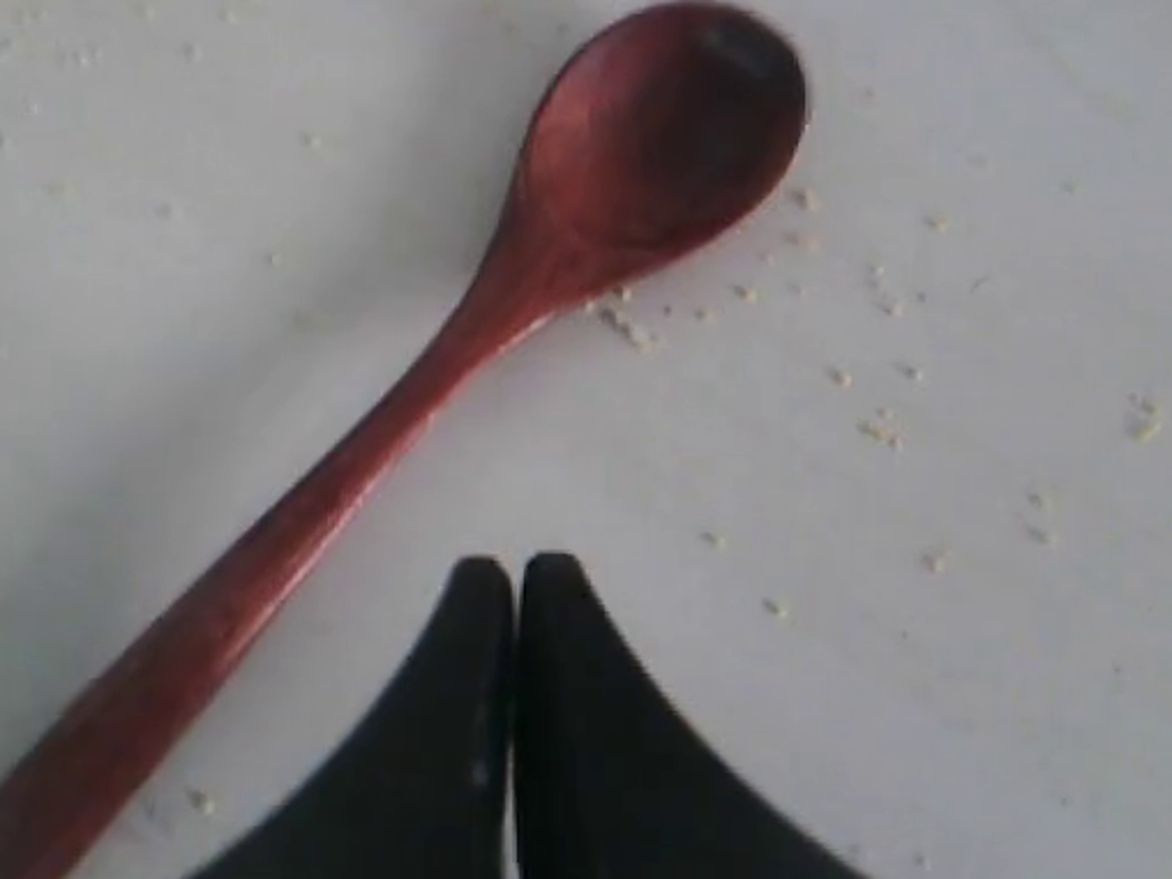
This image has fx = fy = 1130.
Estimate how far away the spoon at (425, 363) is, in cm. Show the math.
Real span ~ 15.7 cm
Opposite edges: (51, 727), (769, 29)
Apparent span = sqrt((769 - 51)**2 + (727 - 29)**2) = 1001 px
Distance from the camera = focal length * real span / apparent span = 1130 * 15.7 / 1001 = 17.7 cm
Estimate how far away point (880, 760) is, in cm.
16.6
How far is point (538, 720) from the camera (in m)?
0.093
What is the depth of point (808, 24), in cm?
22.0
